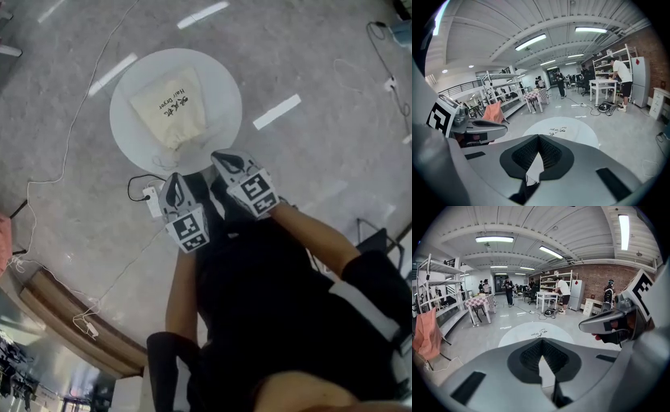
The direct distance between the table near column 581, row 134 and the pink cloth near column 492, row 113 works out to 2.1 m.
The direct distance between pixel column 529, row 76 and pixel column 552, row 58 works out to 2.6 m.
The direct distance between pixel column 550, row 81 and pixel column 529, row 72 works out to 2.1 m.
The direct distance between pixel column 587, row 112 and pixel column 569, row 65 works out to 5.4 m.
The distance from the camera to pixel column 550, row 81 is 5.7 m.
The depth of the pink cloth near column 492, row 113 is 1.6 m.
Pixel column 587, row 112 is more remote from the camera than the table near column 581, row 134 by 1.1 m.
